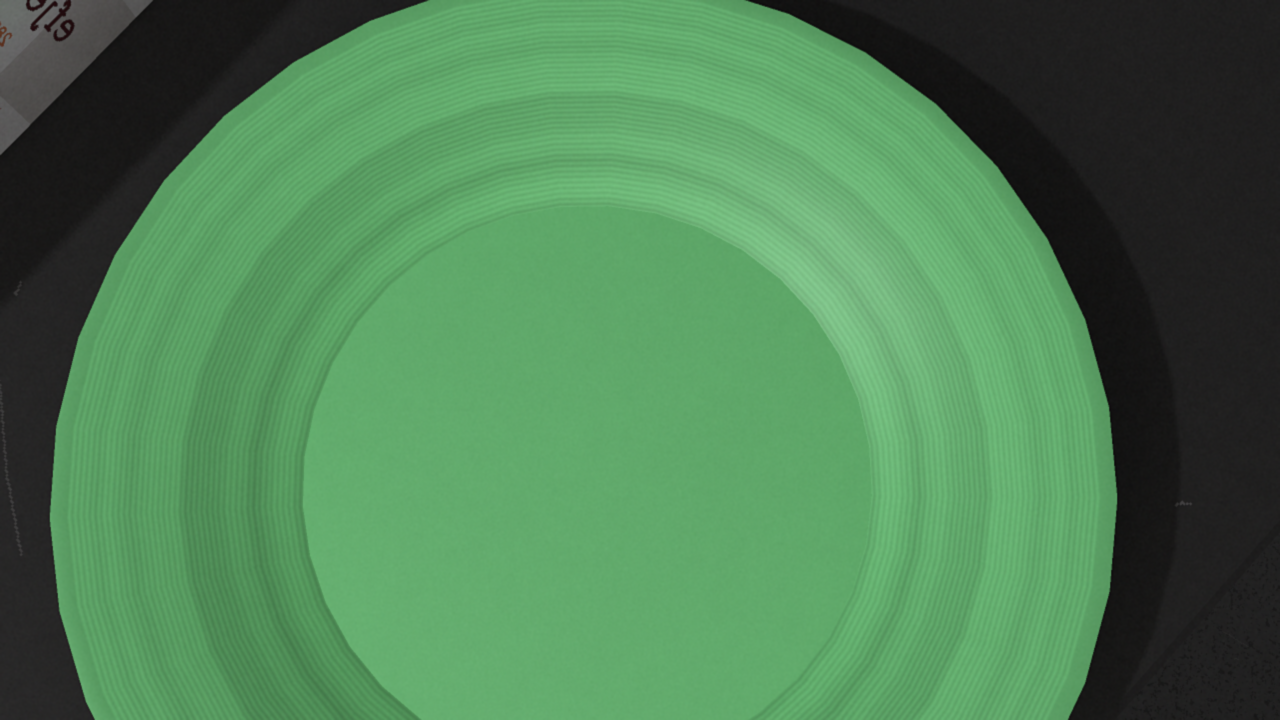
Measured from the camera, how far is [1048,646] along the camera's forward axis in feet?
0.852

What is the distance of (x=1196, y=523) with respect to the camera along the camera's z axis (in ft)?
0.933

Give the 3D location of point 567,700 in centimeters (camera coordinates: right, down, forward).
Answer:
(-1.4, 6.4, 27.3)

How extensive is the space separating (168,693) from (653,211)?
0.423ft

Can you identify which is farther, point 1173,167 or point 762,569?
point 1173,167

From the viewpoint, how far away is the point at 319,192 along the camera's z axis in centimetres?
28.5

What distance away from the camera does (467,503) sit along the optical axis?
281 millimetres

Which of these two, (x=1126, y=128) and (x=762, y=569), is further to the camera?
(x=1126, y=128)

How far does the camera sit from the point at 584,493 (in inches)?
11.07

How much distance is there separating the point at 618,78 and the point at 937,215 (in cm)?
6.8

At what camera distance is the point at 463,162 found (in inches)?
11.45

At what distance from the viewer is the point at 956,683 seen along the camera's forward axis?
10.37 inches

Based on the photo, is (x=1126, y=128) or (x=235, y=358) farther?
(x=1126, y=128)

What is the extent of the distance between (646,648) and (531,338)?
64 millimetres

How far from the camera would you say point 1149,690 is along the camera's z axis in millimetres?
1010

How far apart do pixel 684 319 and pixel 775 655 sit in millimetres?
67

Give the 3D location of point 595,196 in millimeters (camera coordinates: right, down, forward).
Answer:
(-9, -33, 294)

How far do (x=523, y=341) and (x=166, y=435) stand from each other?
0.228 ft

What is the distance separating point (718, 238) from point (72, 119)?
13.6 centimetres

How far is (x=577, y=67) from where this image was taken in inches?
11.38

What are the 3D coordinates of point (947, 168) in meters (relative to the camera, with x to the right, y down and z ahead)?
(0.059, -0.037, 0.280)
